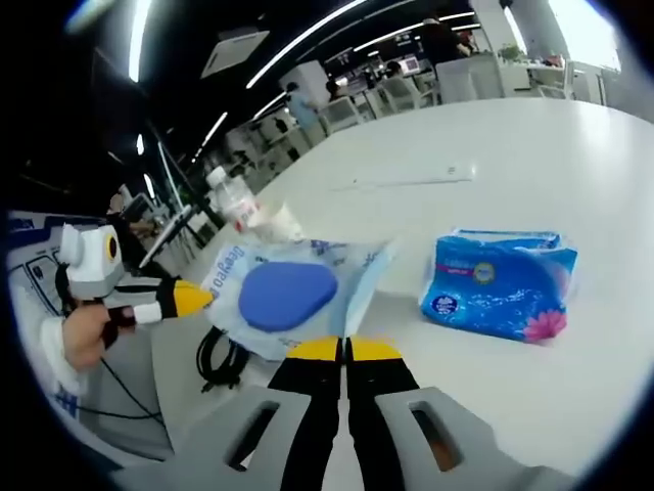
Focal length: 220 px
the spot at pixel (320,97) range from camera (m) = 3.761
measured depth of the spot at pixel (455,233) (m) = 0.216
less depth (the spot at pixel (419,154) vs the spot at pixel (321,166)) = spot at pixel (419,154)
depth order the spot at pixel (433,118) vs the spot at pixel (455,146) - farther = spot at pixel (433,118)
